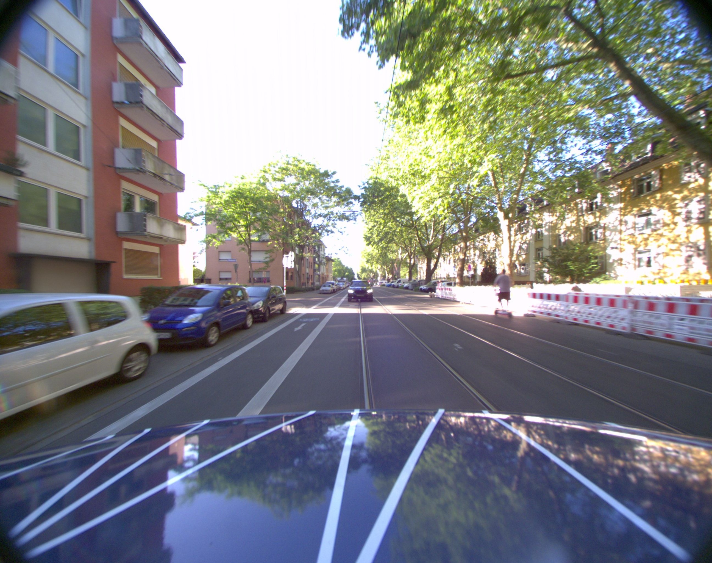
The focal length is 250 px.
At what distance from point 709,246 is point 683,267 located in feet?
5.80

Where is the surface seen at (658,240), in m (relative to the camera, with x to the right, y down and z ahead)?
(22.30, -3.26, 18.49)

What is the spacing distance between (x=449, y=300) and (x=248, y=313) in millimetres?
17171

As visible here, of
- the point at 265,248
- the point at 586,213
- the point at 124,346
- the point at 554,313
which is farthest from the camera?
the point at 265,248

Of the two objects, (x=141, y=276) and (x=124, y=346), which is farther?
(x=141, y=276)

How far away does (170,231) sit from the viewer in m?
12.2

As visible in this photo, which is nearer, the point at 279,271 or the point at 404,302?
the point at 404,302

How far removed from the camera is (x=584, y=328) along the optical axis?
8061 mm

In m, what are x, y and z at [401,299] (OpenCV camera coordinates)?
(4.00, 1.38, 22.91)

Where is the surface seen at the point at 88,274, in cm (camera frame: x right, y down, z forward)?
(-1056, -38, 979)

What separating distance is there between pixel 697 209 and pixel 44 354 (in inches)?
1174

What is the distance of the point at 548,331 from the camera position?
27.4ft

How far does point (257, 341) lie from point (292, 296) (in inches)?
867

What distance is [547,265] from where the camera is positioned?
1005 inches

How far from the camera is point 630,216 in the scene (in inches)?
805

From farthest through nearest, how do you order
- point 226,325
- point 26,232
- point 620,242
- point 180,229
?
1. point 620,242
2. point 180,229
3. point 26,232
4. point 226,325

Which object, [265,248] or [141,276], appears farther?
[265,248]

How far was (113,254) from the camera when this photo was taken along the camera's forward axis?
10.6 m

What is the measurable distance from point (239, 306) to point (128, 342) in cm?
385

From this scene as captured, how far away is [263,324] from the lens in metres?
9.96

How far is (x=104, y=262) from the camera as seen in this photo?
10.3 meters

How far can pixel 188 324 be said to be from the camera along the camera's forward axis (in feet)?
19.2

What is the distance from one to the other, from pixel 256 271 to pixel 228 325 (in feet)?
80.4
